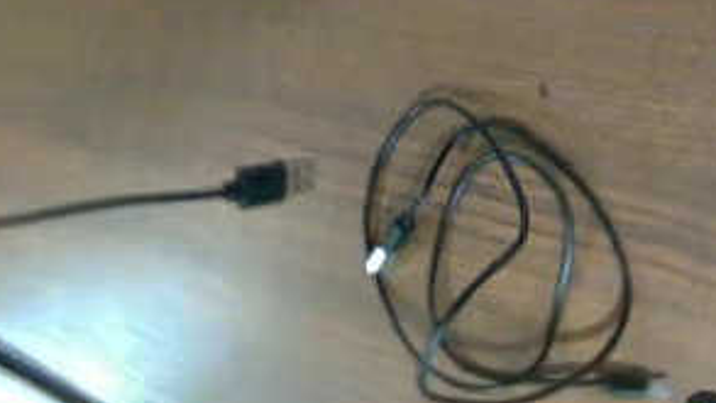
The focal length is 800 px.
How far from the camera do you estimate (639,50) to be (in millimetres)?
340

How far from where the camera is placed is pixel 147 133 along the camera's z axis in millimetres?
467

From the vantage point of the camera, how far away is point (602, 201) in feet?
1.149

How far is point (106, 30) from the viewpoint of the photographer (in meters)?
0.480

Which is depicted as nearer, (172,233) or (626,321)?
(626,321)

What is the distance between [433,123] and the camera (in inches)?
15.08

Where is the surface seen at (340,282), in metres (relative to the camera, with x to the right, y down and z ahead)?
(-0.009, 0.041, 0.410)

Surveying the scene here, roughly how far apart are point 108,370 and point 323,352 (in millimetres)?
156

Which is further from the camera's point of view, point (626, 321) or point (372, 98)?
point (372, 98)

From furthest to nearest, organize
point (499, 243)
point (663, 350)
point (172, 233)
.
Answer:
1. point (172, 233)
2. point (499, 243)
3. point (663, 350)

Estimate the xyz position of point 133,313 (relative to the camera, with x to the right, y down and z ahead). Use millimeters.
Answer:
(-136, 68, 477)

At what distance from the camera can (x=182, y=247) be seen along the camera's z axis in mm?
458

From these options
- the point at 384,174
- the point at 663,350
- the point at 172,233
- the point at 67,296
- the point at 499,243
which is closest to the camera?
the point at 663,350

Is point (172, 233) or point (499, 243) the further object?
point (172, 233)

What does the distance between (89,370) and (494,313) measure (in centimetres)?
26.7

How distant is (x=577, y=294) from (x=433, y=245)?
69mm

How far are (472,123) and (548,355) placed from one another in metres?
0.109

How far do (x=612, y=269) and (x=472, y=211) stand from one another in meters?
0.066

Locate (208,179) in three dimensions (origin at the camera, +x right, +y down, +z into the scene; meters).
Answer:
(-0.085, -0.013, 0.446)

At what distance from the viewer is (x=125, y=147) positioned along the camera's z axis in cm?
47.6

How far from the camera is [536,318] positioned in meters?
0.366

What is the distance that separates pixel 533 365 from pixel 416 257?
7.1 centimetres

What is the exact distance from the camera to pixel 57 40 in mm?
500
